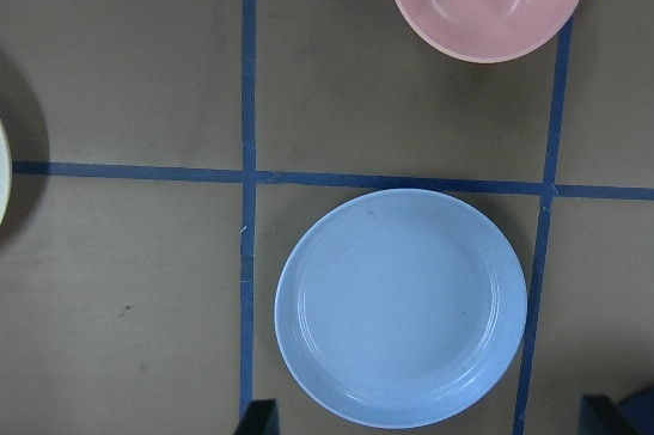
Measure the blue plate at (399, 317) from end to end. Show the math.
Physical span ≈ 19.9 cm
Edge pixels: (275, 308), (525, 308)
Span in pixels = 525 − 275 = 250 px
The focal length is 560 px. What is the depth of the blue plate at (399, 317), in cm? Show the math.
Distance from the camera = focal length × physical span / span in pixels = 560 × 19.9 / 250 = 44.6 cm
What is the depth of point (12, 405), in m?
0.453
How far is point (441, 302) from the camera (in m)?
0.463
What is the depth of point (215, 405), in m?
0.468
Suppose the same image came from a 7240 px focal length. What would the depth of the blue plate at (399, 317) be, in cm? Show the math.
Distance from the camera = focal length × physical span / span in pixels = 7240 × 19.9 / 250 = 576.3 cm
